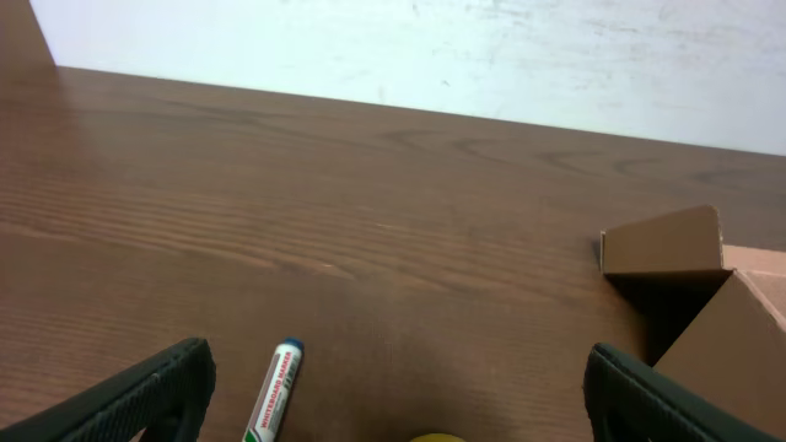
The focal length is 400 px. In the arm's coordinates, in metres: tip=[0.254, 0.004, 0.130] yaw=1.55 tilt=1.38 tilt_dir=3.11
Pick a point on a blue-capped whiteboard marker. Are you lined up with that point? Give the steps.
Blue-capped whiteboard marker: at (283, 372)
Going straight down, the gripper lands: below the picture
Error right in the picture ≈ -0.053 m
Error up in the picture ≈ 0.074 m
Picture right, in the arm's axes = (cos(yaw), sin(yaw)) = (cos(1.55), sin(1.55)) = (0.021, 1.000)
Picture up, in the arm's axes = (-sin(yaw), cos(yaw)) = (-1.000, 0.021)
Move = error right × picture right + error up × picture up = -0.053 × (0.021, 1.000) + 0.074 × (-1.000, 0.021) = (-0.075, -0.051) m
New position = tip + move = (0.254, 0.004) + (-0.075, -0.051) = (0.179, -0.047) m
Distance to move = √((-0.075)² + (-0.051)²) = 0.091 m
Lined up (within 0.02 m)? 0.091 ≥ 0.02, so no
